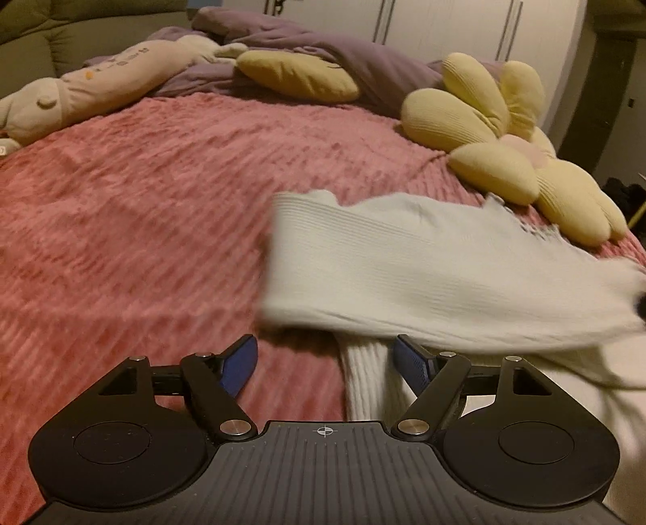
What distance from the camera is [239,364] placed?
0.116 meters

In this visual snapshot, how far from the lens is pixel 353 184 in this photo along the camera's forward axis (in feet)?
1.084

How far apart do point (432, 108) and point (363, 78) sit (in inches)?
8.06

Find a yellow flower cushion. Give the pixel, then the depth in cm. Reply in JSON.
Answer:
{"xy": [505, 137], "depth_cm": 50.3}

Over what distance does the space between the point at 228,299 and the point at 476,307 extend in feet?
0.506

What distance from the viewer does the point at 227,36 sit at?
0.686 meters

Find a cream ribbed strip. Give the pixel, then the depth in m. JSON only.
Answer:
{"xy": [365, 383], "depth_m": 0.144}

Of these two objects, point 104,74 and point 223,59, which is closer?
point 104,74

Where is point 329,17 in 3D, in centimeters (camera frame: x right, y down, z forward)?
(3.7, -165.7, 149.5)

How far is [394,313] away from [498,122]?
1.815 feet

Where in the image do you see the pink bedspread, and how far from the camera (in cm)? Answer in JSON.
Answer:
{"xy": [141, 201], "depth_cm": 24.4}

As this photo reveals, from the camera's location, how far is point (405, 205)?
283 mm

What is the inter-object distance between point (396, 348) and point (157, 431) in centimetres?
11.6

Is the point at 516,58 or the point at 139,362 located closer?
the point at 139,362

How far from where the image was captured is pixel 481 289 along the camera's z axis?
16.8cm

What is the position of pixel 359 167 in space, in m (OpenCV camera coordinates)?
(0.044, -0.125, 0.364)

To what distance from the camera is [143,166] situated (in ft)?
0.966

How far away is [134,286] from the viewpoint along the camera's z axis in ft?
0.579

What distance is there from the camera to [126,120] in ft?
1.339

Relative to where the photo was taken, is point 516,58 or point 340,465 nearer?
point 340,465
